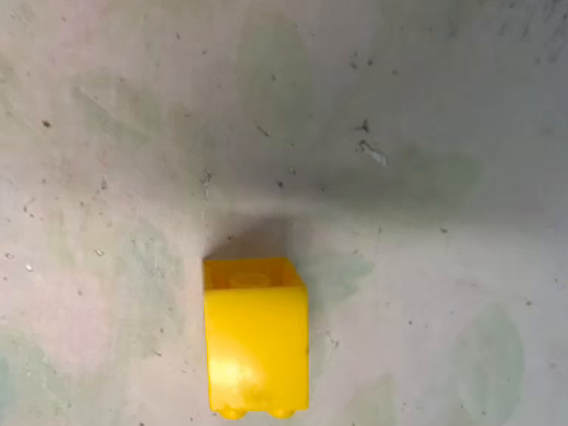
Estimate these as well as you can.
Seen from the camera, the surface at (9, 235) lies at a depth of 7in.
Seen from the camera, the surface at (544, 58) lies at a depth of 8in.
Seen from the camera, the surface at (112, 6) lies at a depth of 6in.
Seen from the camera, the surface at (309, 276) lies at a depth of 8in.
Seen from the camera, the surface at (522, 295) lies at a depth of 8in.
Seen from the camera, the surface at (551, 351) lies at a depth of 9in.
